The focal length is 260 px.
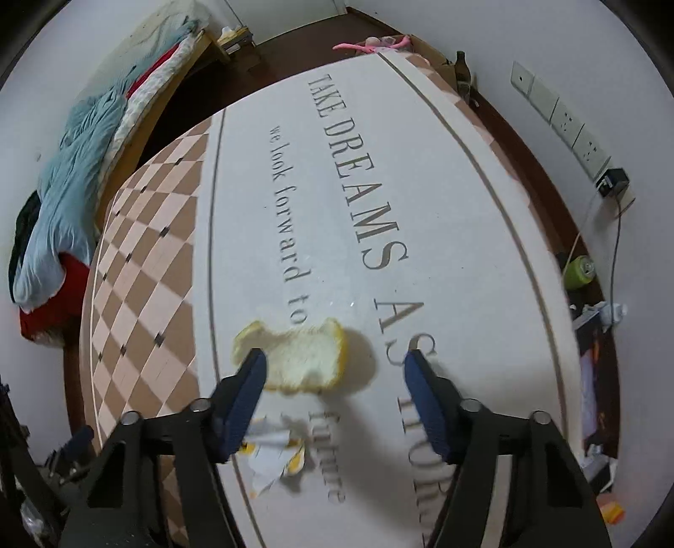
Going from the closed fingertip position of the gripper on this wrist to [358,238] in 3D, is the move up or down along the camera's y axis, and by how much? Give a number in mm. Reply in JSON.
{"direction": "up", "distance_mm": 67}

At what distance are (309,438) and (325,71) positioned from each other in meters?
0.38

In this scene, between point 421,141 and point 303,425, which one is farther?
point 421,141

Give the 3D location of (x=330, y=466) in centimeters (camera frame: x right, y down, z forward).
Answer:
(-0.3, 11.1, 13.2)

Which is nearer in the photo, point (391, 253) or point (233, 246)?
point (391, 253)

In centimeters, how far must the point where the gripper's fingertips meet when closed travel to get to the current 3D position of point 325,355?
1.2

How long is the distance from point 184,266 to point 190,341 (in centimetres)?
7.1

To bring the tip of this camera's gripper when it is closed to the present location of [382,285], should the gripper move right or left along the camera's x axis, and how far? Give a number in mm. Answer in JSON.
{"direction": "right", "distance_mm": 27}

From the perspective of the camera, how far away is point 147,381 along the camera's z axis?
19.4 cm

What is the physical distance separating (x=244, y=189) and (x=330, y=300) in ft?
0.44

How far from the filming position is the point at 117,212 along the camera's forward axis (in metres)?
0.31

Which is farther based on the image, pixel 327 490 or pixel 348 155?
pixel 348 155

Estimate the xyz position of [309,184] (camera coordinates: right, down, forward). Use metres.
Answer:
(-0.021, -0.079, 0.192)

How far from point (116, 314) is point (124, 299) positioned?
28 mm

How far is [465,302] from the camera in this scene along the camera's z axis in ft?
0.45

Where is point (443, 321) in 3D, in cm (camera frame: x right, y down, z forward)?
(6.1, 2.0, 13.8)

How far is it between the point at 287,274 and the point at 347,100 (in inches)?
7.39

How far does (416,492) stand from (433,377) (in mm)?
93

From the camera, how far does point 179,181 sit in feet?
0.85

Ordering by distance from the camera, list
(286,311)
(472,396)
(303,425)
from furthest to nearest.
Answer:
(286,311)
(303,425)
(472,396)

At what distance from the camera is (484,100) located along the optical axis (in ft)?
1.92

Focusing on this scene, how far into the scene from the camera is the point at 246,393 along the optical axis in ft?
0.29

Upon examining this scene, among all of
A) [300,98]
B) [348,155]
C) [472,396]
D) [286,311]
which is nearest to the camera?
[472,396]

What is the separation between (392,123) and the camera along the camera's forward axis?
0.614ft

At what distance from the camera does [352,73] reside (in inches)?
8.94

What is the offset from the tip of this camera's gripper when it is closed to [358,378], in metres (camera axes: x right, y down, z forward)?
(0.012, 0.017, 0.015)

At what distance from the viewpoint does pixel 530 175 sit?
538mm
